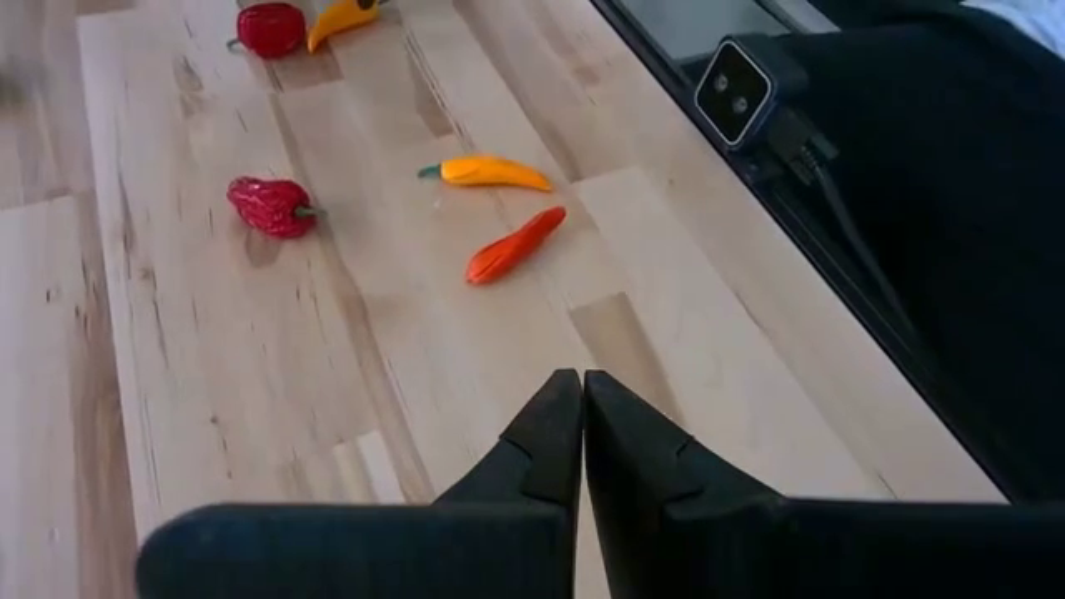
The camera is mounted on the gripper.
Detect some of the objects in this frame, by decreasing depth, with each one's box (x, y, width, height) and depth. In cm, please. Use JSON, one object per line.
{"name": "black camera", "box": [696, 33, 113, 117], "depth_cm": 27.8}
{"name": "yellow chili pepper", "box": [418, 155, 134, 36], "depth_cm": 27.4}
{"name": "orange-red chili pepper", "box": [466, 206, 100, 79], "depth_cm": 24.9}
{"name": "red wrinkled pepper", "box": [226, 176, 97, 62], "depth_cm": 24.3}

